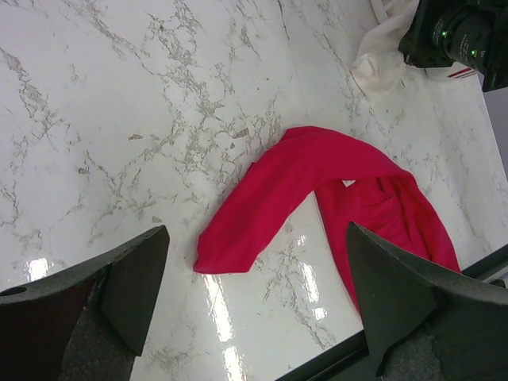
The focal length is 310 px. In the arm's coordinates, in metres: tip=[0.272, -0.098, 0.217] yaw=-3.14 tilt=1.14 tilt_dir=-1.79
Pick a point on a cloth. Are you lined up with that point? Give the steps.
Cloth: pixel (313, 158)
Going straight down, the gripper lands at: (171, 245)
Error right in the picture ≈ 0.162 m
Error up in the picture ≈ 0.110 m
Picture right, in the arm's axes = (cos(yaw), sin(yaw)) = (cos(-3.14), sin(-3.14)) = (-1.000, -0.002)
Picture up, in the arm's axes = (-sin(yaw), cos(yaw)) = (0.002, -1.000)
Move = error right * picture right + error up * picture up = 0.162 * (-1.000, -0.002) + 0.110 * (0.002, -1.000) = (-0.162, -0.110) m
Goal = tip + move = (0.272, -0.098) + (-0.162, -0.110) = (0.110, -0.208) m
Distance to move = sqrt((-0.162)^2 + (-0.110)^2) = 0.196 m
Lined up (within 0.02 m)? 0.196 >= 0.02, so no
